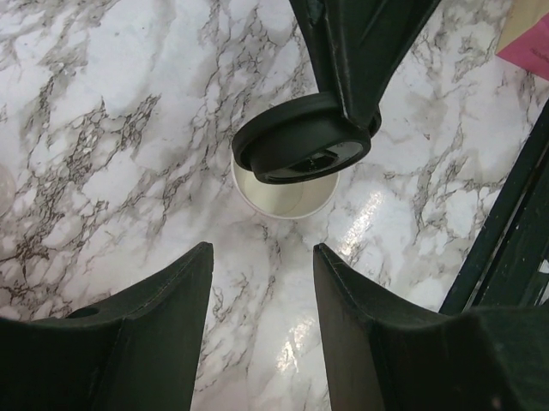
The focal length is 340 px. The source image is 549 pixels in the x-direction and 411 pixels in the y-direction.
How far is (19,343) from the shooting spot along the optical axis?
4.2 centimetres

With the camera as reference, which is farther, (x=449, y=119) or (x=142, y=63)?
(x=449, y=119)

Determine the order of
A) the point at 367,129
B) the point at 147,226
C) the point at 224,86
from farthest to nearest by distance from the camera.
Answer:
the point at 224,86 → the point at 147,226 → the point at 367,129

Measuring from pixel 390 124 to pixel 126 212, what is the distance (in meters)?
0.301

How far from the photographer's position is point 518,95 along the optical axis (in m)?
0.412

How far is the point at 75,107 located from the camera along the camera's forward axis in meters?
0.339

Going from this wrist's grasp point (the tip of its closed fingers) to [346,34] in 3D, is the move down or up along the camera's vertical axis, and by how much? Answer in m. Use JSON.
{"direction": "up", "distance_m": 0.094}

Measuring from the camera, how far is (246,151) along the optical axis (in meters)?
0.181

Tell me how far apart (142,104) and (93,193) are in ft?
0.342

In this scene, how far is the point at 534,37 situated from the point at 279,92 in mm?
296

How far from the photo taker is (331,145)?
16.6 cm

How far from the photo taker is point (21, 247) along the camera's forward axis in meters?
0.314

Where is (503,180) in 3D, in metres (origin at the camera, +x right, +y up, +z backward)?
(0.268, 0.035, -0.393)

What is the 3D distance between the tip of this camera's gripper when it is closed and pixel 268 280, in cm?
20.0

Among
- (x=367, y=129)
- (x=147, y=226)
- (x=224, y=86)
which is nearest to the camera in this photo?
(x=367, y=129)

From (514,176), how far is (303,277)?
0.927ft

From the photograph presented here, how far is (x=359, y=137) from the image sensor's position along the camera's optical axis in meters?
0.170

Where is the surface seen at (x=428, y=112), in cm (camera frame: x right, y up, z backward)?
(17.8, 11.4, -39.2)

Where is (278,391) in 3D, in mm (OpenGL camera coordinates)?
(2, -179, -328)

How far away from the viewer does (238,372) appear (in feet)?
1.068

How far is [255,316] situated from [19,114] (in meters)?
0.309

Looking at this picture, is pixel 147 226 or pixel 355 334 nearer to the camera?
pixel 355 334

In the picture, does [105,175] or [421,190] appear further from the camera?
[421,190]

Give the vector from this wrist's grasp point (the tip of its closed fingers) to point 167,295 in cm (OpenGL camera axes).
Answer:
(-2.2, -0.4, 6.1)

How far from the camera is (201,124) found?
0.354 m

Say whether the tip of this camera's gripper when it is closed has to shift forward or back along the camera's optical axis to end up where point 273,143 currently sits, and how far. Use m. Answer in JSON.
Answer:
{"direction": "forward", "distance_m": 0.019}

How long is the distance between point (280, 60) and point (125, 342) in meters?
0.369
